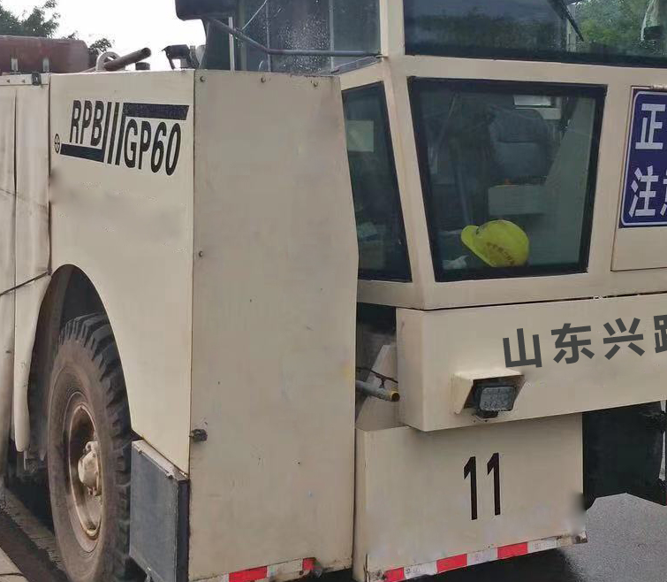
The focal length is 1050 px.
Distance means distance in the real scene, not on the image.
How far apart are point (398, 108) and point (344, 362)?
37.1 inches

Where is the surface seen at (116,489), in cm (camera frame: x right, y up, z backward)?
(-86, -79, -427)

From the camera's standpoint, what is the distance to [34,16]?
32.1 metres

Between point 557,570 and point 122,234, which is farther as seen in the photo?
point 557,570

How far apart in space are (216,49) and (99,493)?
210 centimetres

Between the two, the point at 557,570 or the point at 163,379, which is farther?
the point at 557,570

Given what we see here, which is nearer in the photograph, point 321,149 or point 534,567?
point 321,149

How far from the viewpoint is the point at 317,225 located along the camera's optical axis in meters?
3.74

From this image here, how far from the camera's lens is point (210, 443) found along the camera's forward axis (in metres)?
3.63

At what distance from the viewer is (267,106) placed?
3600 mm

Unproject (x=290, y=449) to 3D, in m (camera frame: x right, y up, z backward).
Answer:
(-0.15, -0.56, -3.75)

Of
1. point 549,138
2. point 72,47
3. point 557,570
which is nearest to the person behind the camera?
point 549,138

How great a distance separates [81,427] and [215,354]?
1.51 m

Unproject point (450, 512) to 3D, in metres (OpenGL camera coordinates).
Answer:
(0.45, -0.85, -4.01)

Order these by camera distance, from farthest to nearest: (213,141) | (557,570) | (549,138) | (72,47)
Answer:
(72,47), (557,570), (549,138), (213,141)

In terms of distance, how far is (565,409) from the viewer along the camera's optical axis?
4153mm

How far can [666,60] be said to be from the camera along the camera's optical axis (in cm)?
435

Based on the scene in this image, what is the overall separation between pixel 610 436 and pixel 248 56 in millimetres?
2370

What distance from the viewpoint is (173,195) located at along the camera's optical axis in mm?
3659

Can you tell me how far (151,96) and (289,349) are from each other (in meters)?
1.06

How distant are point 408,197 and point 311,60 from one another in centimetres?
83

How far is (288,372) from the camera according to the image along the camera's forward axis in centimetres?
373

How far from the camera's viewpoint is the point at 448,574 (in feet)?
17.0
